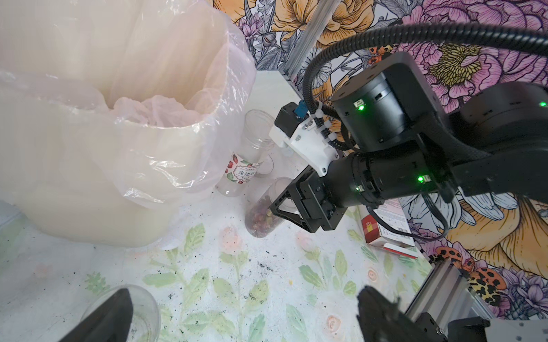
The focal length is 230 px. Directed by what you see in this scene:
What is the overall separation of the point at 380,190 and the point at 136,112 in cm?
23.0

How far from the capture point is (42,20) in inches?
8.25

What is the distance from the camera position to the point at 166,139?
0.143 meters

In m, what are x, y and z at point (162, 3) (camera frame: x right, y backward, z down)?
(-0.125, -0.246, -0.176)

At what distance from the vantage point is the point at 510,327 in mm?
338

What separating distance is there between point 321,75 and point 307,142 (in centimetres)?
61.2

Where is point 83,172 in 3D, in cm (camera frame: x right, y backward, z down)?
(-12.9, -14.3, 0.1)

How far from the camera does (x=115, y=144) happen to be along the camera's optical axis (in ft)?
0.432

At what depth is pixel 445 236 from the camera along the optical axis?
67.7 centimetres

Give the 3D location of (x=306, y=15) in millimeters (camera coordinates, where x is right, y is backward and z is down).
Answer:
(98, -742, -457)

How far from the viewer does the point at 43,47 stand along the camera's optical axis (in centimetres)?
22.0

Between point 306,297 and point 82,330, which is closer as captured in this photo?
point 82,330

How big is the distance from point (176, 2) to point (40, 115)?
199 millimetres

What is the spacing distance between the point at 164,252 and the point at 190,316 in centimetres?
9.3

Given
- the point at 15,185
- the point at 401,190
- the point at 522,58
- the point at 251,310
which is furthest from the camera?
the point at 522,58

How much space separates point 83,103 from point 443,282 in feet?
2.527

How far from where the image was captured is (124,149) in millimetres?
135

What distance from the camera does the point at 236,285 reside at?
367 millimetres

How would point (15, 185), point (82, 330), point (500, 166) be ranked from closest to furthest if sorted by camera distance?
point (82, 330), point (15, 185), point (500, 166)

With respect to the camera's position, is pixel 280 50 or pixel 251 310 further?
pixel 280 50

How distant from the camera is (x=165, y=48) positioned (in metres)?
0.275

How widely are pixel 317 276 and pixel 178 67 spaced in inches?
16.05

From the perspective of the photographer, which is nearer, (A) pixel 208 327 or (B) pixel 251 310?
(A) pixel 208 327
